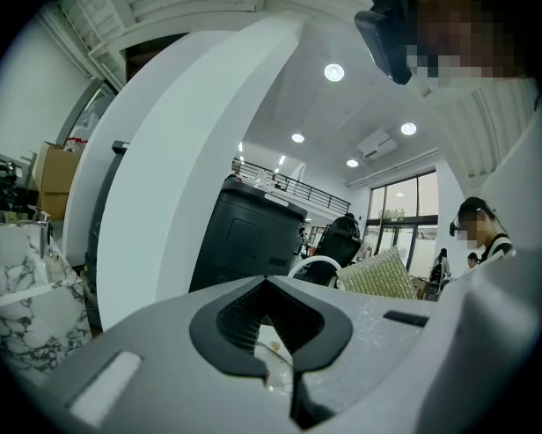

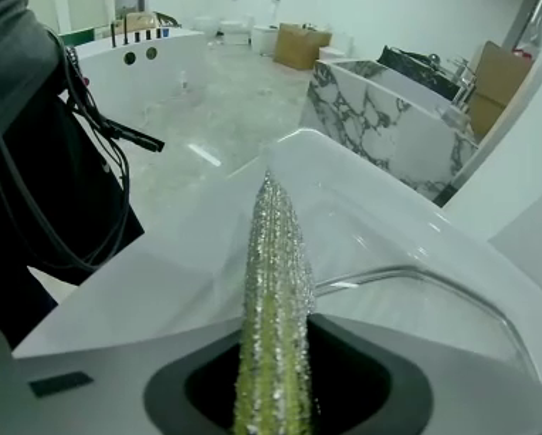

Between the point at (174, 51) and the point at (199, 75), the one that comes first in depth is the point at (174, 51).
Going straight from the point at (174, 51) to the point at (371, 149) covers 6.8 feet.
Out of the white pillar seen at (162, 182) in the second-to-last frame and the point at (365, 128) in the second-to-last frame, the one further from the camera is the point at (365, 128) in the second-to-last frame.
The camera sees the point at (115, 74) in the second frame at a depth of 4.4 feet.
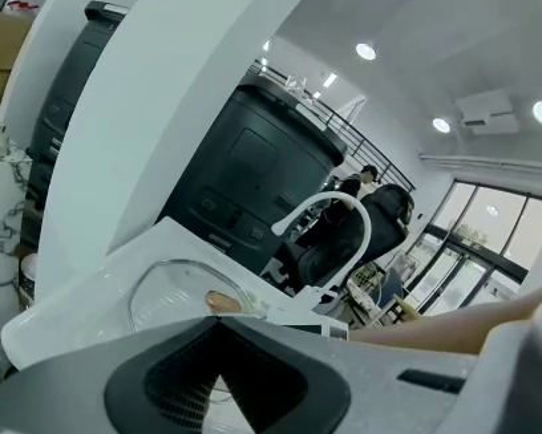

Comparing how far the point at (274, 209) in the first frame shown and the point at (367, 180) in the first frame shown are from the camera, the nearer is the point at (274, 209) in the first frame shown.
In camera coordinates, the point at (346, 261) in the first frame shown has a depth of 3.5 feet.
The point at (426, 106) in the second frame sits 2.2 feet from the camera.
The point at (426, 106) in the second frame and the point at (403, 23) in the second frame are 10.8 feet apart.
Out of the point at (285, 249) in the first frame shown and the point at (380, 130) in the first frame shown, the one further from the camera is the point at (380, 130) in the first frame shown.
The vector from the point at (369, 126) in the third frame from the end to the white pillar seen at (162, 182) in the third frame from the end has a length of 21.3 feet.
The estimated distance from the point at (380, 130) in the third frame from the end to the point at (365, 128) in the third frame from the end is 2.0 feet.
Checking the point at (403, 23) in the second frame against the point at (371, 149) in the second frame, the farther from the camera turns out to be the point at (403, 23) in the second frame.
